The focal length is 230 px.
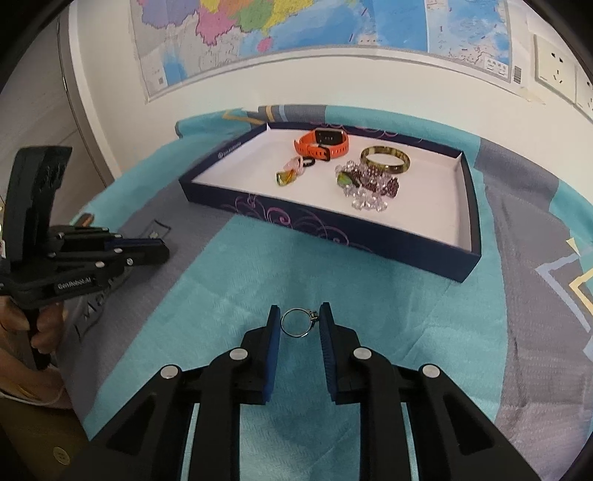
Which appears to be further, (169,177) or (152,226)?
(169,177)

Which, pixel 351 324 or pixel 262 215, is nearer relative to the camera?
pixel 351 324

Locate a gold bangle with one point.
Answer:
(386, 161)

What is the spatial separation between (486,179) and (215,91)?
0.548 meters

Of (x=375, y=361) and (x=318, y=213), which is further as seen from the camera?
(x=318, y=213)

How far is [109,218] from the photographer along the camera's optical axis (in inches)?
10.39

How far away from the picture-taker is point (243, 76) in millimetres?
344

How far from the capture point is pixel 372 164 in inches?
9.11

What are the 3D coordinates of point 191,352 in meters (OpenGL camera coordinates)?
(-0.070, -0.064, -0.128)

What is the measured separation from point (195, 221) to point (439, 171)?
28.9 cm

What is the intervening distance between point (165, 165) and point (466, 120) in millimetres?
520

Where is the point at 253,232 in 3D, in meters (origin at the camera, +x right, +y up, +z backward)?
(-0.039, 0.020, -0.195)

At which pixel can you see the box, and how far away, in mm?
[334, 229], 165 mm

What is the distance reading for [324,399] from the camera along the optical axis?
104mm

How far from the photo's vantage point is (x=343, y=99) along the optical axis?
1.008 feet

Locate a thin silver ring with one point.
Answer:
[314,316]

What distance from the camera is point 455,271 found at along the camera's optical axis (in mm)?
131

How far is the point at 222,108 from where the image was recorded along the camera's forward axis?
0.426 meters

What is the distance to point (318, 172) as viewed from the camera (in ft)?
0.800

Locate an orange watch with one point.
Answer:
(322, 143)

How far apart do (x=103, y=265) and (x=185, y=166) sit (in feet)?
0.880
